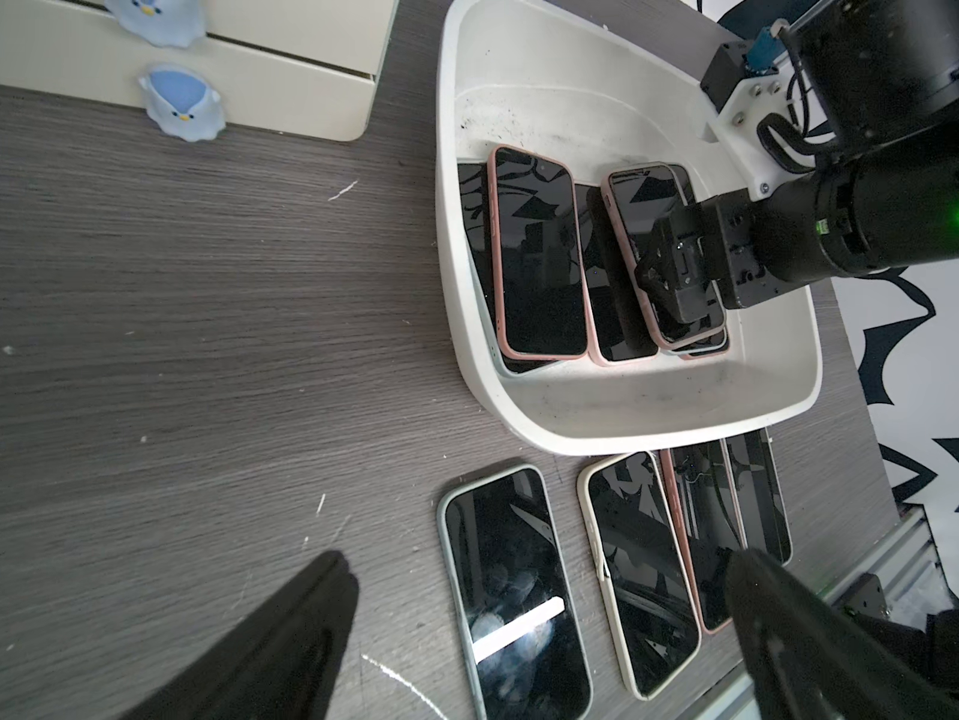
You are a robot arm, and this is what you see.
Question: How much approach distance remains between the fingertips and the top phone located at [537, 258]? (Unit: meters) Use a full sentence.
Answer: Counting only the direction the gripper points, the top phone located at [537, 258] is ahead of the jaw tips by 0.226 m.

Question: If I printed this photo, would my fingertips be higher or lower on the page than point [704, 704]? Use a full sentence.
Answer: The fingertips are higher in the photo.

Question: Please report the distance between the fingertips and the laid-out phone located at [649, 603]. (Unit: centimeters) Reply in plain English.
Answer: Straight-line range from the fingertips to the laid-out phone located at [649, 603]: 25.2 cm.

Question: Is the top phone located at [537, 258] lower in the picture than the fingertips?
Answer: No.

